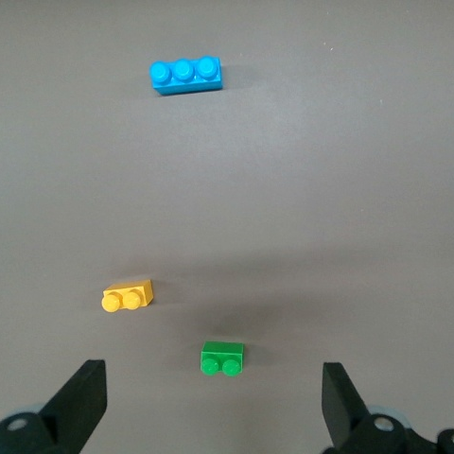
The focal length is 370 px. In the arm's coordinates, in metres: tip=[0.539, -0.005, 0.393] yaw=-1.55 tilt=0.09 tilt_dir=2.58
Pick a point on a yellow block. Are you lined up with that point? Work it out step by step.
Yellow block: at (128, 295)
Where the gripper would land: (246, 228)
Error right in the picture ≈ -0.169 m
Error up in the picture ≈ -0.087 m
Picture right, in the arm's axes = (cos(yaw), sin(yaw)) = (cos(-1.55), sin(-1.55)) = (0.021, -1.000)
Picture up, in the arm's axes = (-sin(yaw), cos(yaw)) = (1.000, 0.021)
Move = error right · picture right + error up · picture up = -0.169 · (0.021, -1.000) + (-0.087) · (1.000, 0.021) = (-0.091, 0.167) m
New position = tip + move = (0.539, -0.005) + (-0.091, 0.167) = (0.448, 0.162) m
Length of the move = √((-0.091)² + 0.167²) = 0.190 m
Lined up (within 0.02 m)? 0.190 ≥ 0.02, so no
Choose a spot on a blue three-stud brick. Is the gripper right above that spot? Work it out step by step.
Blue three-stud brick: at (183, 76)
Where the gripper would land: (246, 228)
Error right in the picture ≈ -0.079 m
Error up in the picture ≈ 0.212 m
Picture right, in the arm's axes = (cos(yaw), sin(yaw)) = (cos(-1.55), sin(-1.55)) = (0.021, -1.000)
Picture up, in the arm's axes = (-sin(yaw), cos(yaw)) = (1.000, 0.021)
Move = error right · picture right + error up · picture up = -0.079 · (0.021, -1.000) + 0.212 · (1.000, 0.021) = (0.210, 0.083) m
New position = tip + move = (0.539, -0.005) + (0.210, 0.083) = (0.749, 0.078) m
Length of the move = √(0.210² + 0.083²) = 0.226 m
Lined up (within 0.02 m)? 0.226 ≥ 0.02, so no
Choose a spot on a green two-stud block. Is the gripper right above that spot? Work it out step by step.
Green two-stud block: at (222, 357)
Where the gripper would land: (246, 228)
Error right in the picture ≈ -0.036 m
Error up in the picture ≈ -0.187 m
Picture right, in the arm's axes = (cos(yaw), sin(yaw)) = (cos(-1.55), sin(-1.55)) = (0.021, -1.000)
Picture up, in the arm's axes = (-sin(yaw), cos(yaw)) = (1.000, 0.021)
Move = error right · picture right + error up · picture up = -0.036 · (0.021, -1.000) + (-0.187) · (1.000, 0.021) = (-0.188, 0.032) m
New position = tip + move = (0.539, -0.005) + (-0.188, 0.032) = (0.351, 0.027) m
Length of the move = √((-0.188)² + 0.032²) = 0.191 m
Lined up (within 0.02 m)? 0.191 ≥ 0.02, so no
